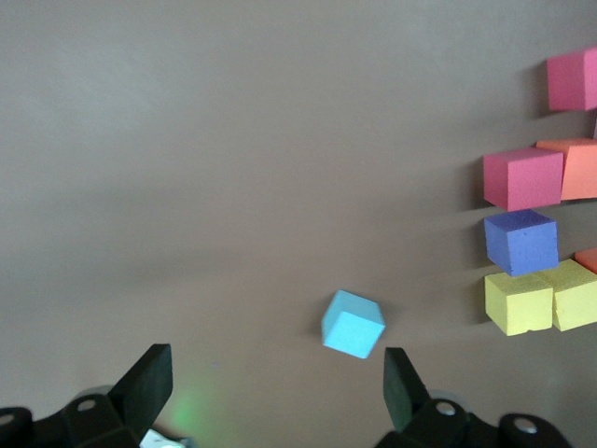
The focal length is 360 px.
Centering the tool tip on the orange block at (579, 182) calls for a sideways translation of 12.9 inches right.
The side-to-side move that centers the gripper on the cube at (520, 177) is 10.2 inches right.
In the photo, the blue block at (353, 326) is found to the right of the gripper.
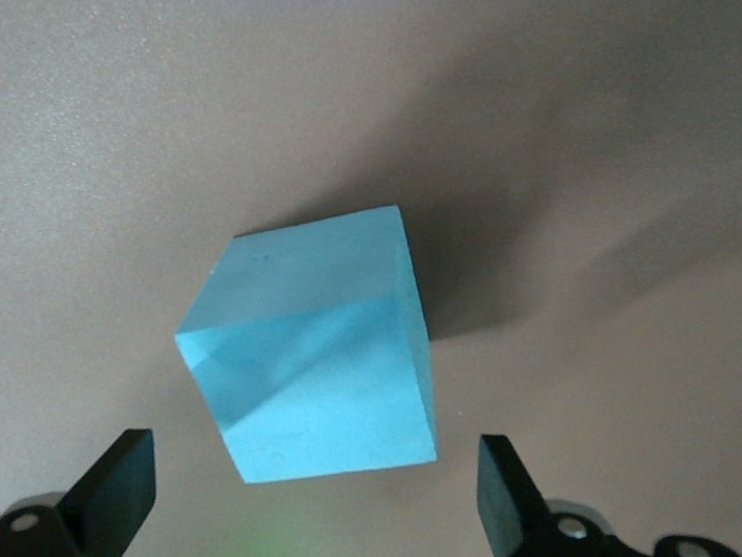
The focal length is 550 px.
Centering the tool tip on the blue block at (301, 338) calls for a sideways translation of 0.1 inches left.
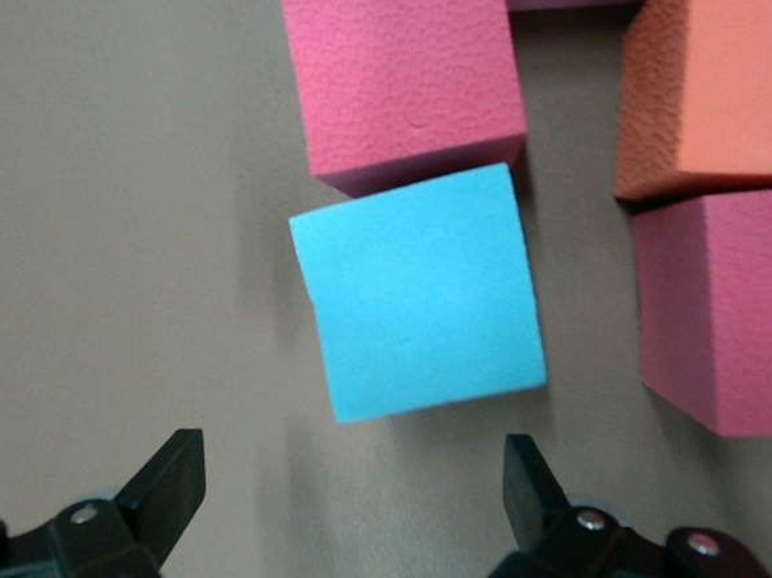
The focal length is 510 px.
Centering the tool tip on the pale pink block at (718, 258) calls for a sideways translation of 3.7 inches right.
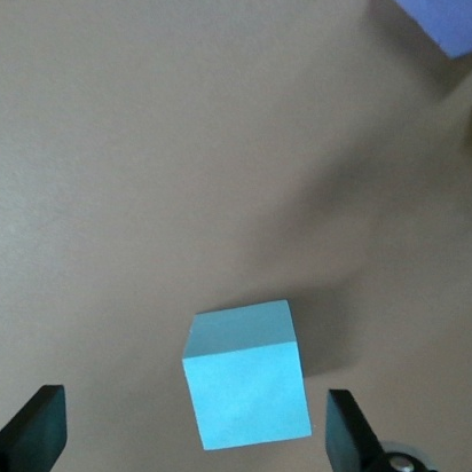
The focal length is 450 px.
Centering the tool tip on the blue block at (242, 369) calls for a sideways translation of 0.8 inches right.
